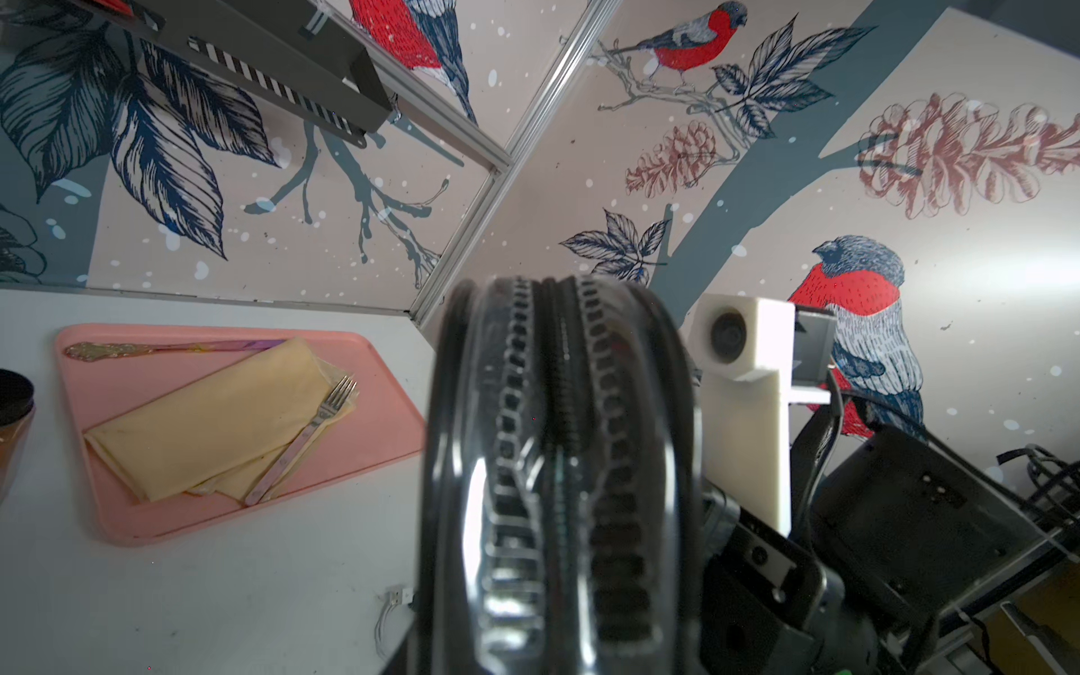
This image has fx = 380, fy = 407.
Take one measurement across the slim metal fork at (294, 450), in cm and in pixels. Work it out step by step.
Actual size ~ 21.9 cm
Edge pixels: (248, 506), (353, 379)
Apparent size = sqrt((353 - 248)**2 + (506 - 379)**2) = 165 px
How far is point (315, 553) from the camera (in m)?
0.403
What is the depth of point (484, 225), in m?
0.912
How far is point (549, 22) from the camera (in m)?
0.734
